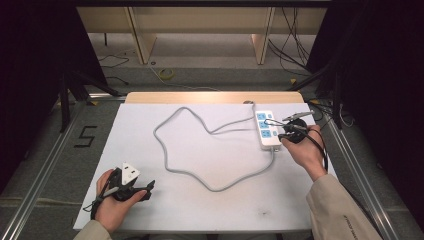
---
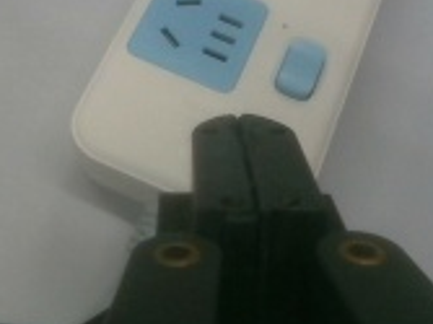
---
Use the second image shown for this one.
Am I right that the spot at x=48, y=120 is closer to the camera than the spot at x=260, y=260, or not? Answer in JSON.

{"value": false}

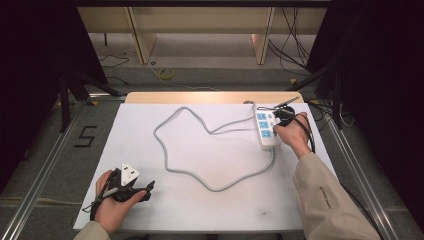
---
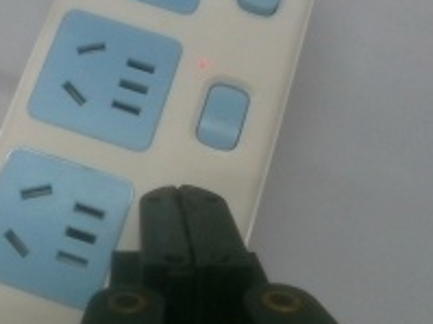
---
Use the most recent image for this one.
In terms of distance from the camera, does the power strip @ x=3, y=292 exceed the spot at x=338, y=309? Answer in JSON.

{"value": false}

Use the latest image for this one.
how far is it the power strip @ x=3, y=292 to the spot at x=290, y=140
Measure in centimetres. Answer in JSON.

{"value_cm": 10.3}

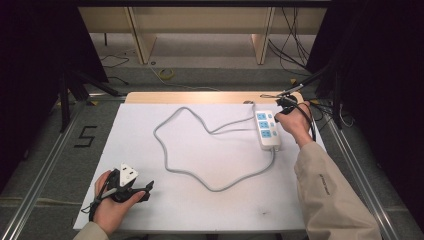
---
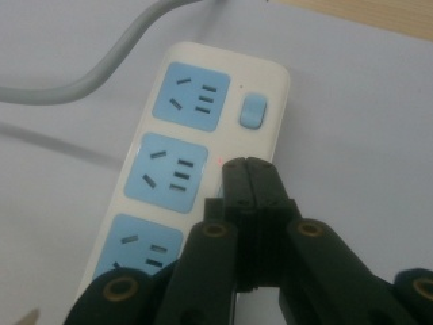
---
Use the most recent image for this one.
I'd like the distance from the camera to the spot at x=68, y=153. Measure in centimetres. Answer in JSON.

{"value_cm": 17.8}

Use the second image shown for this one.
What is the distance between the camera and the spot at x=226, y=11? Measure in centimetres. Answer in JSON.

{"value_cm": 17.1}

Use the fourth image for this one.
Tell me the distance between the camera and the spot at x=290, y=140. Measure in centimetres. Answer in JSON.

{"value_cm": 16.5}

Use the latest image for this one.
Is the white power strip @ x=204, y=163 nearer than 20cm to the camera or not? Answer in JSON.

{"value": true}

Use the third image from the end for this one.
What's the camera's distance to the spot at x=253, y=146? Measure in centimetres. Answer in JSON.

{"value_cm": 12.9}

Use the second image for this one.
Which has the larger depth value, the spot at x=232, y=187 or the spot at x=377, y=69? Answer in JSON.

{"value": "spot at x=377, y=69"}

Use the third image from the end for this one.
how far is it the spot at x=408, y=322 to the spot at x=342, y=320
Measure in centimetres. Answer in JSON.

{"value_cm": 2.1}

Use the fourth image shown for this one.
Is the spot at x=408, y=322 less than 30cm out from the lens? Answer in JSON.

{"value": true}

